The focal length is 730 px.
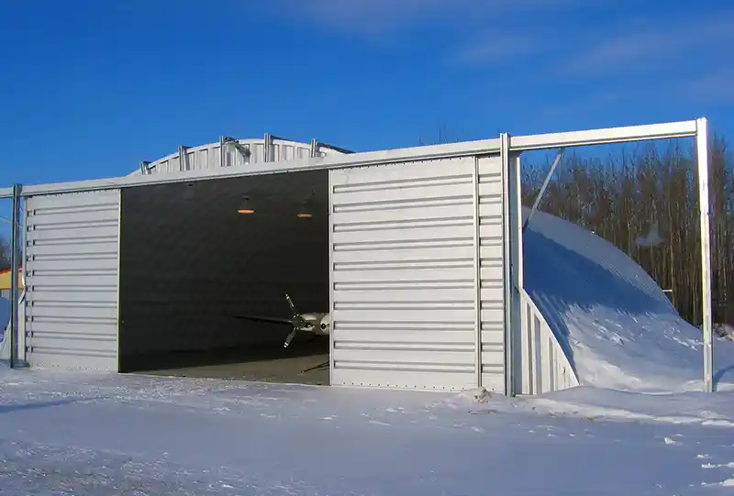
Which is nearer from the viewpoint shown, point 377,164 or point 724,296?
point 377,164

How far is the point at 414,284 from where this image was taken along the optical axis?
12.1 metres

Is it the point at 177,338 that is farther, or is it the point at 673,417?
the point at 177,338

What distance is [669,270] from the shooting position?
3753 cm

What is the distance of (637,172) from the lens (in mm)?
43781

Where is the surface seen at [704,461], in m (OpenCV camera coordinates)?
(3.17, 2.01, 6.86)

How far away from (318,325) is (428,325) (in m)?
7.02

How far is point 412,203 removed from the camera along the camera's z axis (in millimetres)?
12258

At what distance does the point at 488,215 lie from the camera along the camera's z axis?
11.6m

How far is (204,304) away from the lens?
22625 millimetres

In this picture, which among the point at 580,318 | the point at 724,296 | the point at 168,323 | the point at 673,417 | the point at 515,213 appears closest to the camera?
the point at 673,417

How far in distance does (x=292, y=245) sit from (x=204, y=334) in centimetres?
395

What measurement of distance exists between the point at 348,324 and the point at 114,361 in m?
5.64

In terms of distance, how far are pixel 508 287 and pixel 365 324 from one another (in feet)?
8.72

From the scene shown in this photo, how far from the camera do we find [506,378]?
1111cm

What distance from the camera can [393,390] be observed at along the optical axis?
12.1 meters

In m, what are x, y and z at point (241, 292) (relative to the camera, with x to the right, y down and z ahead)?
(-4.10, 1.44, 23.88)

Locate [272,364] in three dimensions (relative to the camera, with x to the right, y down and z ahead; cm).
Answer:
(-232, 288, 1802)

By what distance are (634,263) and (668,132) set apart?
53.6 ft

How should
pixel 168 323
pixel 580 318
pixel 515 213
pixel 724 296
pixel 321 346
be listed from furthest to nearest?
pixel 724 296 > pixel 321 346 > pixel 168 323 > pixel 580 318 > pixel 515 213

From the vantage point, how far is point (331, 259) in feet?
42.3

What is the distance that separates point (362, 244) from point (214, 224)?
7.97m

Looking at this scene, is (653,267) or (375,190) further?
(653,267)
